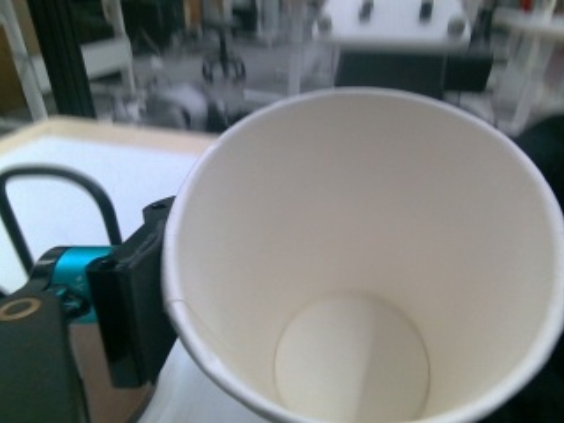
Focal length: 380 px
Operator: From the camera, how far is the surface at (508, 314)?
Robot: 2.8 inches
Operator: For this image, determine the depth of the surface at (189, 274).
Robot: 3.0 inches
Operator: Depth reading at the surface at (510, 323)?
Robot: 2.8 inches
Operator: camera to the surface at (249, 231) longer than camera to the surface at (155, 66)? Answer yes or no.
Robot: no
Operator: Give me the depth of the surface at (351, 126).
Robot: 3.8 inches
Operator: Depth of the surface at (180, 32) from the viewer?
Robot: 142.9 inches
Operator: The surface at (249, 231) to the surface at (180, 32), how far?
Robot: 158.2 inches
